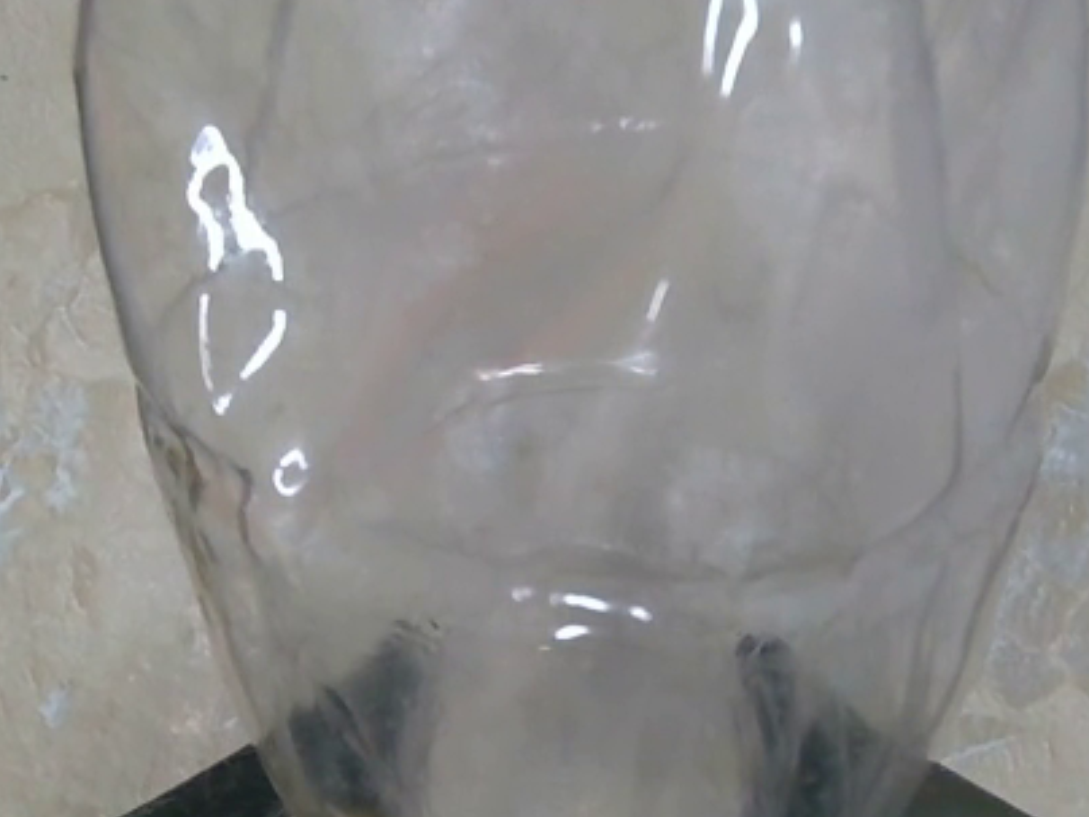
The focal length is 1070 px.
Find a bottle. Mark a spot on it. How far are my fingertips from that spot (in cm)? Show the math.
Where the fingertips would meet: pixel (585, 667), depth ≈ 14.9 cm
Bottle: pixel (588, 238), depth ≈ 22.4 cm
Ahead = object depth - fingertip depth = 22.4 - 14.9 = 7.5 cm
Right of the fingertips ≈ 0.0 cm
Down from the fingertips ≈ -8.2 cm
Total distance = sqrt(ahead^2 + right^2 + down^2) = sqrt(7.5^2 + 0.0^2 + (-8.2)^2) = 11.1 cm
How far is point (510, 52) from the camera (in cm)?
22.0
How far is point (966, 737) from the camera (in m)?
0.251
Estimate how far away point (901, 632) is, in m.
0.241
